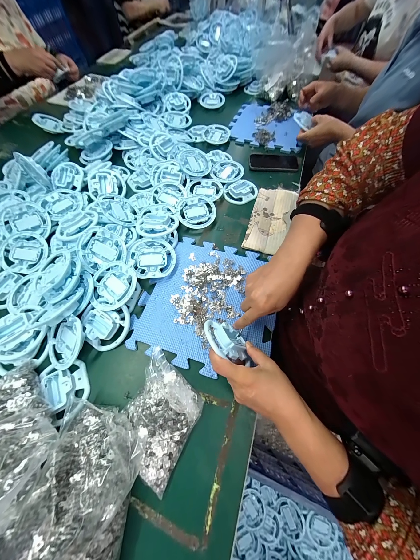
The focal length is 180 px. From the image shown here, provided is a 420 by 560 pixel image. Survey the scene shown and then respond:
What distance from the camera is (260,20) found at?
1.14 meters

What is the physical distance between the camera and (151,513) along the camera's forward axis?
0.836 feet

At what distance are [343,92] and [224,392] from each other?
0.98 m

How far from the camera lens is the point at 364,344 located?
0.548ft

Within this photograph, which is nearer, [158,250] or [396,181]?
[396,181]

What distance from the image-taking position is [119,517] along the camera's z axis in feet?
0.77

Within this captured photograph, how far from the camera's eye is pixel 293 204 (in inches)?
20.07

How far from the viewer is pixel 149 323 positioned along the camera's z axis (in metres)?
0.37

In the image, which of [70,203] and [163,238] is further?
[70,203]

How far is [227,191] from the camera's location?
543 millimetres

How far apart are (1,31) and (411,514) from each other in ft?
5.79

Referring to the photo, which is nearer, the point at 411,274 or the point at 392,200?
the point at 411,274

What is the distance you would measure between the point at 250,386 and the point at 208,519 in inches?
8.21

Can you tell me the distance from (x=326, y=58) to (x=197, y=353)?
155.1cm

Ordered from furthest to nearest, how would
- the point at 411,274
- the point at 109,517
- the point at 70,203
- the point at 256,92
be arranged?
the point at 256,92
the point at 70,203
the point at 109,517
the point at 411,274

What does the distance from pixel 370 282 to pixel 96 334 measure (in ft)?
1.40

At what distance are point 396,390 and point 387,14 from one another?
5.105ft

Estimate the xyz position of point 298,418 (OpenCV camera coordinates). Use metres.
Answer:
(0.108, 0.169, 0.220)

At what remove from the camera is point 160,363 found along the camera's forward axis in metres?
0.30

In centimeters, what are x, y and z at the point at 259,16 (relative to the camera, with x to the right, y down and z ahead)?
(31.5, -166.1, 113.0)

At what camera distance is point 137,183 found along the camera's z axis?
1.814ft

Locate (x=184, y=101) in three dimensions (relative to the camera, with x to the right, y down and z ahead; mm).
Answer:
(-103, -708, 713)

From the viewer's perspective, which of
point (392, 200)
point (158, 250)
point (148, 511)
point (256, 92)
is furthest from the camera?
point (256, 92)
